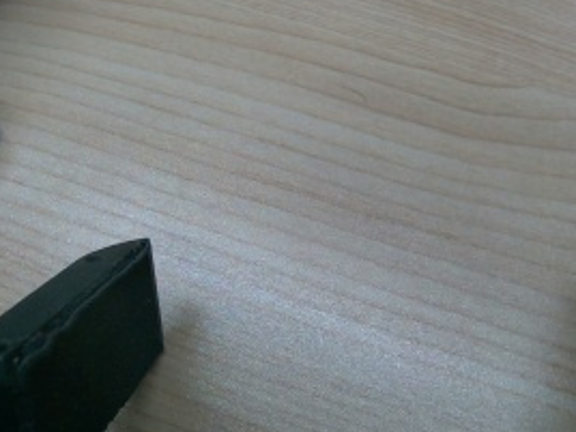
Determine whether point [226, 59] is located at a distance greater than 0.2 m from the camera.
no
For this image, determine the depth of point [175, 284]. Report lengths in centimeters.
11 cm
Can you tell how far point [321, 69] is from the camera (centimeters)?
13 cm
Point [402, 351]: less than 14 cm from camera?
yes
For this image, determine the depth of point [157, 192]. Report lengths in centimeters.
12 cm
